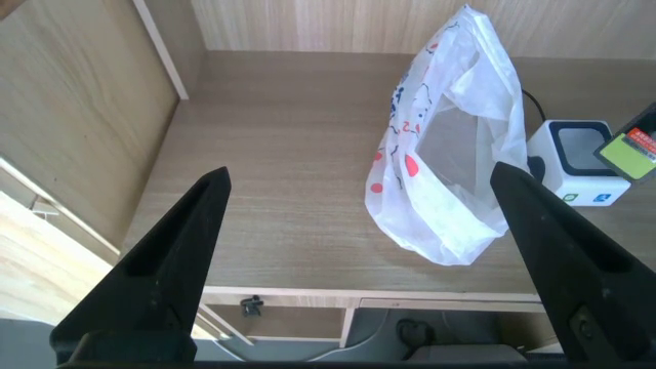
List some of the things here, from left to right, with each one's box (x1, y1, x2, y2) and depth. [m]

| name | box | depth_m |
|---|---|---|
| wooden drawer | [199, 304, 353, 344] | 0.932 |
| white plastic bag | [365, 5, 528, 265] | 0.549 |
| black cable | [396, 319, 436, 361] | 1.020 |
| white box device | [527, 120, 630, 206] | 0.445 |
| black green card | [594, 102, 656, 182] | 0.391 |

